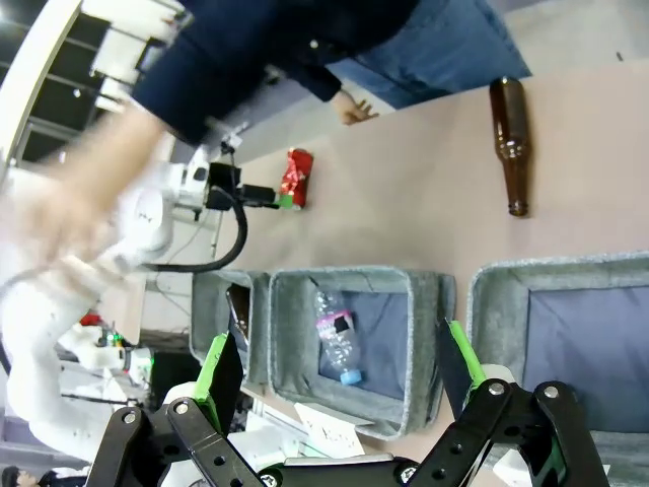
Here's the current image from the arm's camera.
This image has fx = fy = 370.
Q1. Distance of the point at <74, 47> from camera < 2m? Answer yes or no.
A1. no

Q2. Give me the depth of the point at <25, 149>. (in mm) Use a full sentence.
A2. The point at <25, 149> sits 3458mm from the camera.

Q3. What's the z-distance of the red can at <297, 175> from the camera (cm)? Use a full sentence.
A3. The camera sees the red can at <297, 175> at a depth of 76.8cm.

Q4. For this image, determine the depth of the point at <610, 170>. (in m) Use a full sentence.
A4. The point at <610, 170> appears at a camera distance of 0.348m.

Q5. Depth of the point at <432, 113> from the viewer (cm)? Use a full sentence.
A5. The camera sees the point at <432, 113> at a depth of 57.5cm.

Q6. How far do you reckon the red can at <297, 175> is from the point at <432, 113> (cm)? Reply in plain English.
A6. Straight-line distance, the red can at <297, 175> to the point at <432, 113>: 31.5cm.

